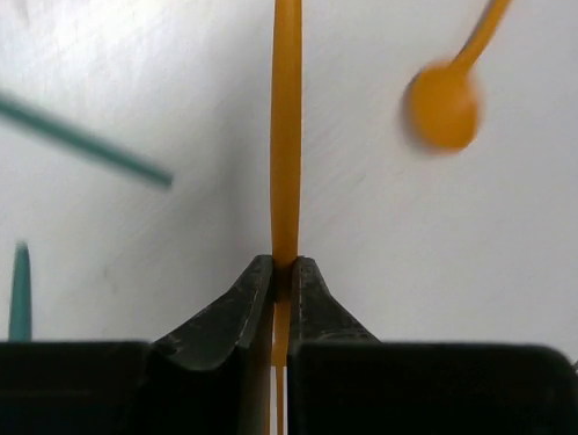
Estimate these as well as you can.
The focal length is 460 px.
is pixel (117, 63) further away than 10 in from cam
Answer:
No.
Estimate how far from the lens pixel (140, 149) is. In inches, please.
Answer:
~7.8 in.
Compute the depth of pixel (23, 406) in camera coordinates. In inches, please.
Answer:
~1.3 in.
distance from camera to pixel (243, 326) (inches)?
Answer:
~3.5 in.
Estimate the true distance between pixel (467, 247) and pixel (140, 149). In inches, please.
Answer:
~7.2 in.
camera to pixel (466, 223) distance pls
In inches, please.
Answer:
~9.9 in.
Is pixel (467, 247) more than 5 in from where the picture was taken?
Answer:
Yes.
